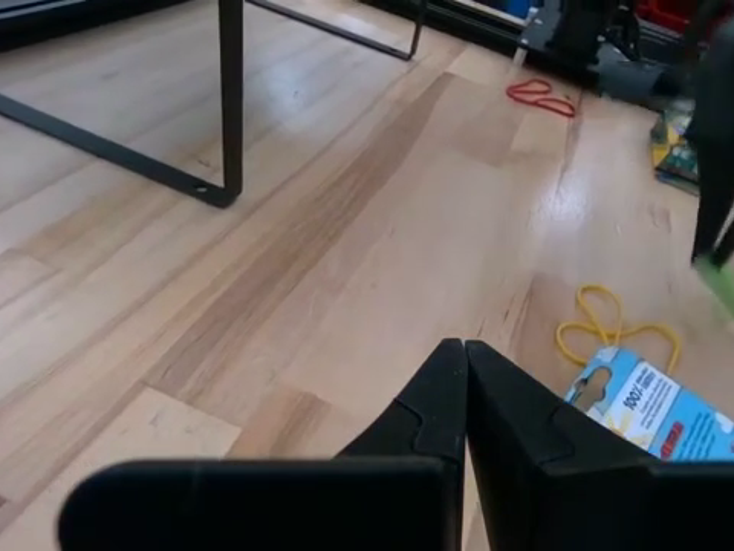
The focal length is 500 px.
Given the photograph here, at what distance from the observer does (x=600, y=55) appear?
536 millimetres

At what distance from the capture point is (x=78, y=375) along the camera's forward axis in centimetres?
19.9

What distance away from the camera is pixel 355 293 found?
0.831 ft

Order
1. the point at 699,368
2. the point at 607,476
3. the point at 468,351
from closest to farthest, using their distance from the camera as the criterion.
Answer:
1. the point at 607,476
2. the point at 468,351
3. the point at 699,368

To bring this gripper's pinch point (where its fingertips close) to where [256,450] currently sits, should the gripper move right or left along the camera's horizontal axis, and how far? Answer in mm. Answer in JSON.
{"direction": "left", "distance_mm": 62}

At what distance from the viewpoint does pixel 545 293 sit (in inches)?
10.91

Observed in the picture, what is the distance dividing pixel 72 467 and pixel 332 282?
0.426ft

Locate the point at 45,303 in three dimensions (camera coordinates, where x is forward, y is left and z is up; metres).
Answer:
(0.221, 0.133, -0.012)

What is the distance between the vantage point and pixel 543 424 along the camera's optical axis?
0.212 feet

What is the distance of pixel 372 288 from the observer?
25.8cm

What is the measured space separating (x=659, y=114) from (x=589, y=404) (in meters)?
0.473

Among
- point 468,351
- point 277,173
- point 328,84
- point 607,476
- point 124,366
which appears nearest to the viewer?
point 607,476

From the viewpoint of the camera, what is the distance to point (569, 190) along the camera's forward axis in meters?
0.368

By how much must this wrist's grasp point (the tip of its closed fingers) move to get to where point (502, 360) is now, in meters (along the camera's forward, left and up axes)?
(-0.017, -0.003, 0.004)

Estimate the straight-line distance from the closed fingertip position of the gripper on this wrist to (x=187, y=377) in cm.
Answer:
13.6

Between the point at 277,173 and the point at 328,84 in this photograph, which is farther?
the point at 328,84

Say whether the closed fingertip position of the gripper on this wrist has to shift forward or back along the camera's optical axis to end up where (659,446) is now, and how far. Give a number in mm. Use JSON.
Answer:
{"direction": "forward", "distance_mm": 74}

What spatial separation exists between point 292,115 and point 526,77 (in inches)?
11.59

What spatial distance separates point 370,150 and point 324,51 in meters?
0.175

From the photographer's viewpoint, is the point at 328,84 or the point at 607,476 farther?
the point at 328,84

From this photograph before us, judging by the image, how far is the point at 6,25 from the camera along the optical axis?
36.2cm

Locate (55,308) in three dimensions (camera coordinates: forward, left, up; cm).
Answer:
(21.9, 12.9, -1.4)

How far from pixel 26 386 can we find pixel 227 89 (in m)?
0.147

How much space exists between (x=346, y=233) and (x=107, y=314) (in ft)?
0.408

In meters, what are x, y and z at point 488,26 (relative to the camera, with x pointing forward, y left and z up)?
(0.577, -0.146, 0.296)

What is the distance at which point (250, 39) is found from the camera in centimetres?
46.2

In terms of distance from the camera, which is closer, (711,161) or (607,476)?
(607,476)
